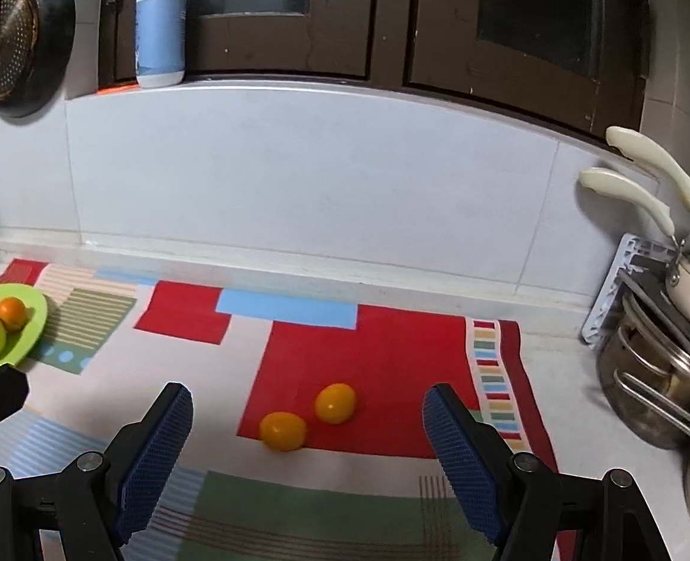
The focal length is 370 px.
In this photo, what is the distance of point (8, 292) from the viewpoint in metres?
0.336

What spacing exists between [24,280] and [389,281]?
510 millimetres

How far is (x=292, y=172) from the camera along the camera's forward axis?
376mm

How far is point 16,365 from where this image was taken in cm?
26.3

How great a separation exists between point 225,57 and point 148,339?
0.343m

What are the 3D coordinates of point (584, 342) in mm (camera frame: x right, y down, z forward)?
(348, 86, 441)

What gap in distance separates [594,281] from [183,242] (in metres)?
0.548

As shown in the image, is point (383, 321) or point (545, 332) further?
point (545, 332)

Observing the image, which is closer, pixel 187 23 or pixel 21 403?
pixel 21 403

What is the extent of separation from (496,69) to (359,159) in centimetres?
21.4

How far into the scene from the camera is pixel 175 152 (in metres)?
0.364

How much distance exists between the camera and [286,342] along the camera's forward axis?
371 millimetres

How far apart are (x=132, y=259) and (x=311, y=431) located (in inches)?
12.53

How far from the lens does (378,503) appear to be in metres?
0.231

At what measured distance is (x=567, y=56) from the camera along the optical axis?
1.134 feet

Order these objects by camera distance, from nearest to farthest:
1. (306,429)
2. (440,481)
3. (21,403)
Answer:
(21,403) → (440,481) → (306,429)

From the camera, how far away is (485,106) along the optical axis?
383 millimetres

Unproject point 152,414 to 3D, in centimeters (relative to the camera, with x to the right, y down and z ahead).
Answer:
(-5.4, 3.8, 8.8)

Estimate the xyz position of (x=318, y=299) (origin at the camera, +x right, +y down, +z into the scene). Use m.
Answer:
(-0.030, 0.022, 0.421)

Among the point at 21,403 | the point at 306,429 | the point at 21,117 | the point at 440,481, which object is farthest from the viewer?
the point at 21,117

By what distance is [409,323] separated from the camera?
1.322ft

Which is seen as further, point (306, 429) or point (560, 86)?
point (560, 86)

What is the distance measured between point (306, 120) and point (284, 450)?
1.007ft
